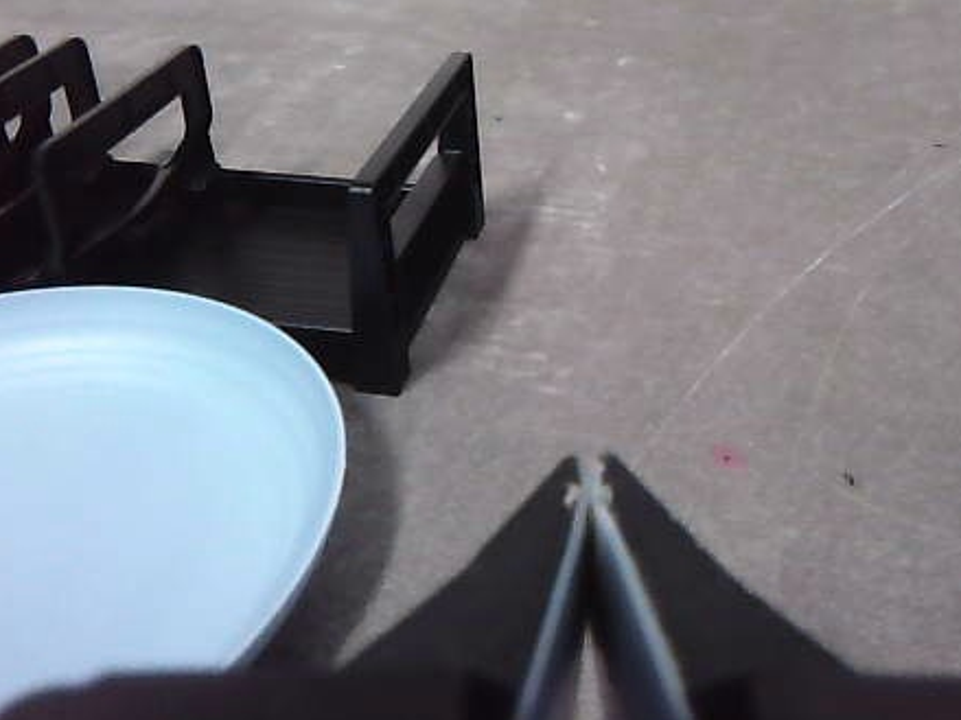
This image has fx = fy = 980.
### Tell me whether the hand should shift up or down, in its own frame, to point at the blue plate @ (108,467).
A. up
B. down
B

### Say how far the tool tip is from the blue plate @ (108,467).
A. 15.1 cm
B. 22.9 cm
B

